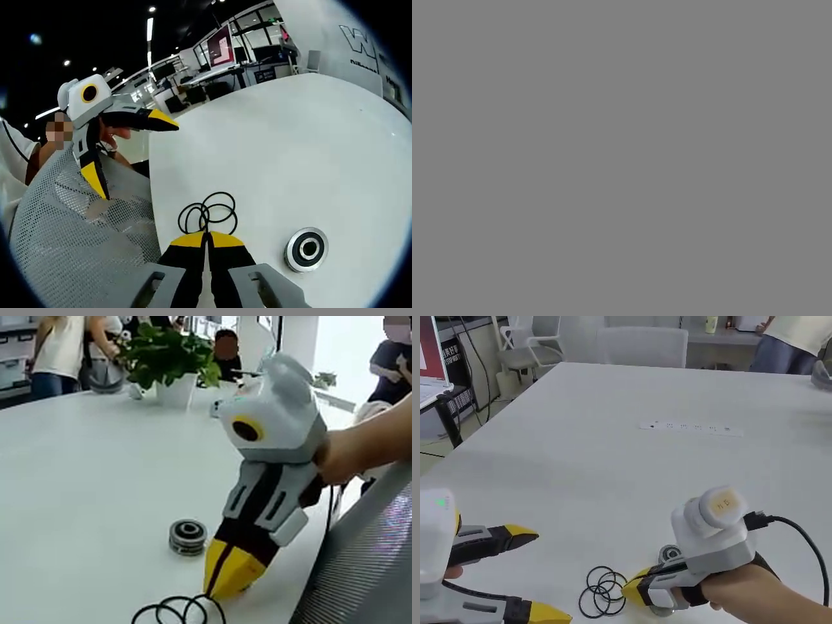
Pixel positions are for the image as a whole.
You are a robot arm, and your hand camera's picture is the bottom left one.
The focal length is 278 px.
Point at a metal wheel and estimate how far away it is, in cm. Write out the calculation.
Pixel: (189, 536)
Opposite edges: (187, 519), (187, 555)
Size in the image = 555 - 519 = 36 px
Physical size ≈ 4.0 cm
Distance = focal length × physical size / size in the image = 278 × 4.0 / 36 = 30.9 cm
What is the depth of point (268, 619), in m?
0.224
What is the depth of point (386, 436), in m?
0.230
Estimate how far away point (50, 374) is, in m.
1.261
